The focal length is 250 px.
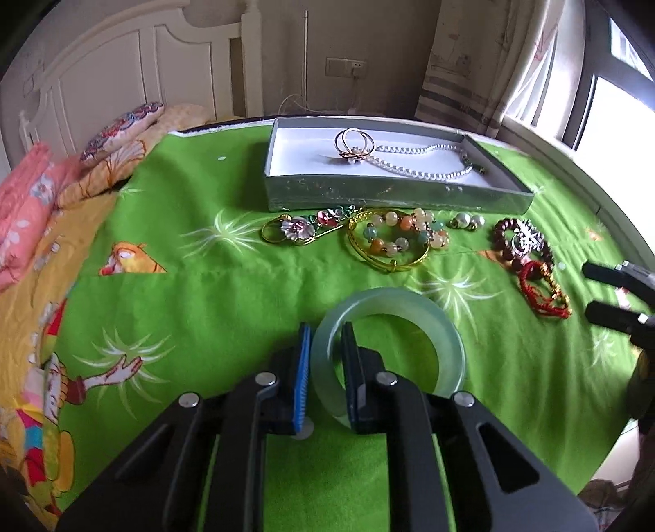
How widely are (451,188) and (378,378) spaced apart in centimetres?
18.4

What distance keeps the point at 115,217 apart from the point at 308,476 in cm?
26.7

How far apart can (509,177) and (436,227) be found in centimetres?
17.9

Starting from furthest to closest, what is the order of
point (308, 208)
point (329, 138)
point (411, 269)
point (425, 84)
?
point (425, 84)
point (329, 138)
point (308, 208)
point (411, 269)

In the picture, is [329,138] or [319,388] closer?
[319,388]

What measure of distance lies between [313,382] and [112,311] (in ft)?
0.48

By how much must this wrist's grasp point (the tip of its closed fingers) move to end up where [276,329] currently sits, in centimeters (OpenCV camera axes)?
(-2.7, -0.2, 0.1)

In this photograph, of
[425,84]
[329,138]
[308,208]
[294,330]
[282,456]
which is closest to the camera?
[282,456]

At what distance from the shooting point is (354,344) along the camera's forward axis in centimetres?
10.1

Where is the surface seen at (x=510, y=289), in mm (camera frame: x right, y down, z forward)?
(142, 16, 156)

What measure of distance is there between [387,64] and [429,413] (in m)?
1.19

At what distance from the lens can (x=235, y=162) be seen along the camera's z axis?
260 mm

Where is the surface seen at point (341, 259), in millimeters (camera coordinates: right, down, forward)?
(10, -7, 167)

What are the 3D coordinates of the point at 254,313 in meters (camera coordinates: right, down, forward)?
(-0.041, 0.025, 0.137)

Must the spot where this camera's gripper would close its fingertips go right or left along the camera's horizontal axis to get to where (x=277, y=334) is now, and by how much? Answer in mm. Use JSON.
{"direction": "left", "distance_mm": 26}

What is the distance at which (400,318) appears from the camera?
0.458ft

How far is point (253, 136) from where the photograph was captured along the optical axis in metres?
0.32

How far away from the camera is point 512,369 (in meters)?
0.12

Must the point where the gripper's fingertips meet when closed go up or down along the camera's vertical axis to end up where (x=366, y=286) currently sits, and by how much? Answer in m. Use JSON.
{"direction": "up", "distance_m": 0.024}

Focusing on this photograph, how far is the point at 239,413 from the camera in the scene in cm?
6.0

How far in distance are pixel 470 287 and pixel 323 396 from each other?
124 mm

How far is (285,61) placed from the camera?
74.1 centimetres

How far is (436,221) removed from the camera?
7.37 inches

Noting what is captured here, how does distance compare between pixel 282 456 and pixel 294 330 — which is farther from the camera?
pixel 294 330

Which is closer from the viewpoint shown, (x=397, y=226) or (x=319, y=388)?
(x=319, y=388)

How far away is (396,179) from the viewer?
7.26 inches

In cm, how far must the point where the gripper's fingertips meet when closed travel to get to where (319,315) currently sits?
1.3
